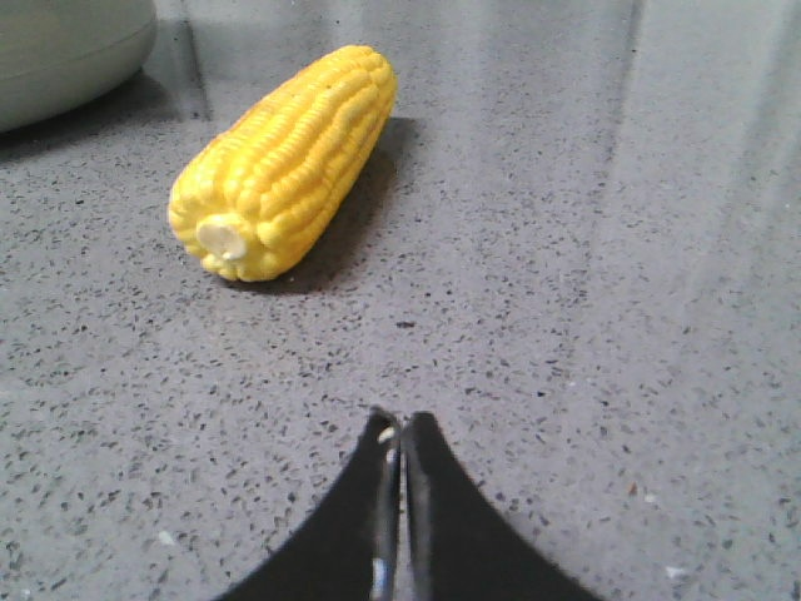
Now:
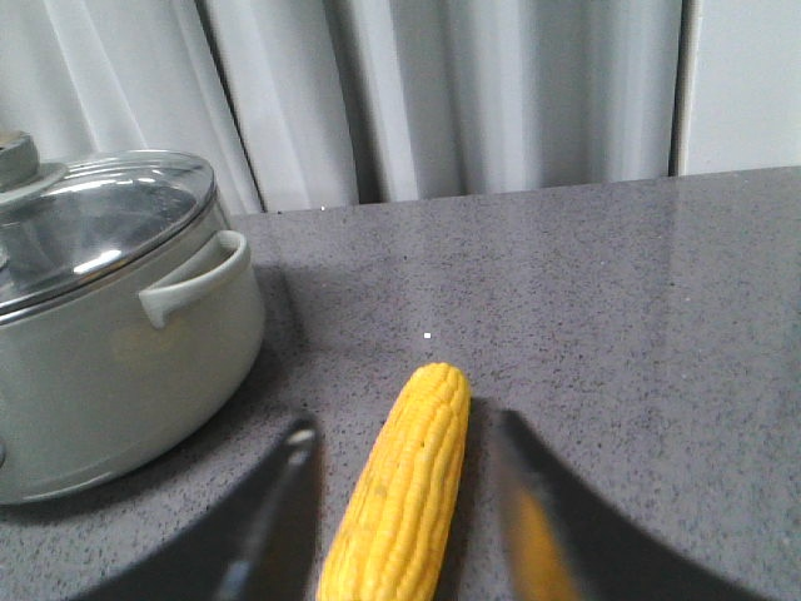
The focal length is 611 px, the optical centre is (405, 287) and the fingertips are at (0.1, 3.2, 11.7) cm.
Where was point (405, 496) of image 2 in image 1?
[298, 116]
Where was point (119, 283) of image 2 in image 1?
out of view
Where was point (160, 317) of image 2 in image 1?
out of view
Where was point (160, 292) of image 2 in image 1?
out of view
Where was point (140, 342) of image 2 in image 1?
out of view
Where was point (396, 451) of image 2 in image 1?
[294, 86]
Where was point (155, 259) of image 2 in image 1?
out of view
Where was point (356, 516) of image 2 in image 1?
[233, 128]
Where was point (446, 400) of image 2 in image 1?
[365, 67]
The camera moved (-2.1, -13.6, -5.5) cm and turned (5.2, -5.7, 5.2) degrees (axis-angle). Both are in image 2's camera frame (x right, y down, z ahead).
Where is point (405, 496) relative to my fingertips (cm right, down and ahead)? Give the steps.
Same point in image 1: (298, 116)
Lens distortion: small
Without the rotation = (298, 116) rotated by (-5.2, 5.7, -5.2) degrees = (349, 184)
Parallax in y = 184 - 496 = -312 px
Pixels from centre = 184 - 287 = -103 px
Depth = (focal length · move down - pixels from centre · move ahead) / parallax = (611 · (-13.6) - (-103) · (-5.5)) / (-312) = (-8309.6 - 566.5) / (-312) = -8876.1 / (-312) = 28.4 cm
Right of the camera = (x - centre x) · depth / focal length = (405 - 405) · 28.4 / 611 = 0.0 cm
Down from the camera = (y - centre y) · depth / focal length = (496 - 287) · 28.4 / 611 = 9.7 cm
Offset = (right, down, depth) - fingertips = (0.0, 9.7, 28.4) - (0.1, 3.2, 11.7) = (-0.1, 6.5, 16.7) cm
If I closed now, would that point be between the fingertips? no
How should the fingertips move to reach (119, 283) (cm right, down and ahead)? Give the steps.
Same point in image 1: out of view, so can't triangulate
Estimated depth ≈ 32.4 cm
Right of the camera ≈ -15.0 cm
Down from the camera ≈ -0.2 cm
Offset = (right, down, depth) - fingertips = (-15.0, -0.2, 32.4) - (0.1, 3.2, 11.7) = (-15.1, -3.4, 20.7) cm
If I closed now, would that point be between the fingertips? no
